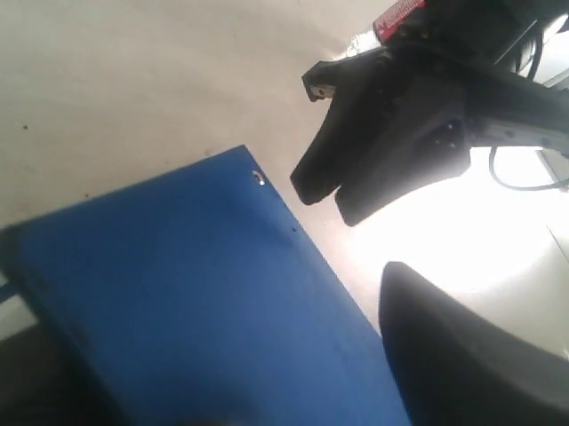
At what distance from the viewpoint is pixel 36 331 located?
0.249ft

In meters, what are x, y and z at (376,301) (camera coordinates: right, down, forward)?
(0.057, 0.066, 0.269)

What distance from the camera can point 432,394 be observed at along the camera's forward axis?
0.09 m

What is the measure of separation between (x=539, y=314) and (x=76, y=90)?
496mm

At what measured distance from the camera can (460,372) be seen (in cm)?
7.8

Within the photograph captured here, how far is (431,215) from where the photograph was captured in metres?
0.40

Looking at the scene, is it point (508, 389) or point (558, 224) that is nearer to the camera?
point (508, 389)

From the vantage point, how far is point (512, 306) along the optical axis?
0.43 m

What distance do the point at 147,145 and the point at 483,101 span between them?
0.14 meters

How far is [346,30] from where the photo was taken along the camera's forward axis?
0.48 m

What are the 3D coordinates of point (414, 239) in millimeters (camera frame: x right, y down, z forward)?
(105, 37, 350)

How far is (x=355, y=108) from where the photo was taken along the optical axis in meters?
0.20

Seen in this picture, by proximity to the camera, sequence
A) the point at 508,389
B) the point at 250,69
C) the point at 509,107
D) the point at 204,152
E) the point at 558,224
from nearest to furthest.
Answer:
1. the point at 508,389
2. the point at 509,107
3. the point at 204,152
4. the point at 250,69
5. the point at 558,224

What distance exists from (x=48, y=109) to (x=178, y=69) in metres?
0.09

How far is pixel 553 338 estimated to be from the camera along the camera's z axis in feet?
1.55

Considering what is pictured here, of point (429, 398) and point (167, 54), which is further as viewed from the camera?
point (167, 54)

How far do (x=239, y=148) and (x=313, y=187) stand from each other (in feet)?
0.20
